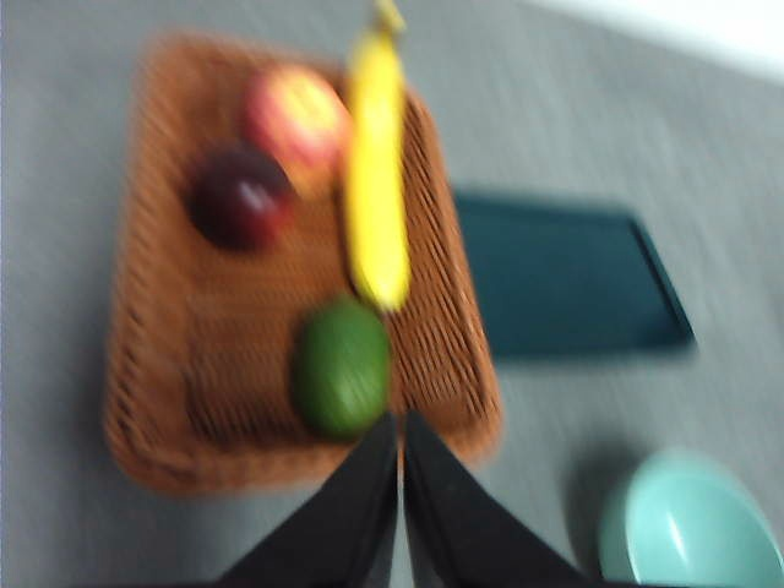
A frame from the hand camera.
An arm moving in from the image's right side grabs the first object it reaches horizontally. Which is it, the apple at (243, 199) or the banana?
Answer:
The banana.
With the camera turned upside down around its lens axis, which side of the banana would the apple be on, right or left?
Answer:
Right.
